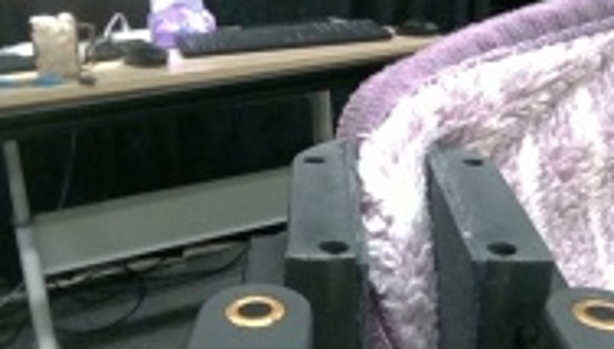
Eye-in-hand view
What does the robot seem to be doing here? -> Gripping a fluffy purple and white cloth
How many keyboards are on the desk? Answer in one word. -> One
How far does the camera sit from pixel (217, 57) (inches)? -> 55.3in
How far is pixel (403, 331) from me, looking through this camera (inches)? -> 3.5in
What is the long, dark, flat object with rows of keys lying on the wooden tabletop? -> A computer keyboard
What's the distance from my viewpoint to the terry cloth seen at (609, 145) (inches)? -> 5.1in
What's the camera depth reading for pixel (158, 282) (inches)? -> 81.7in
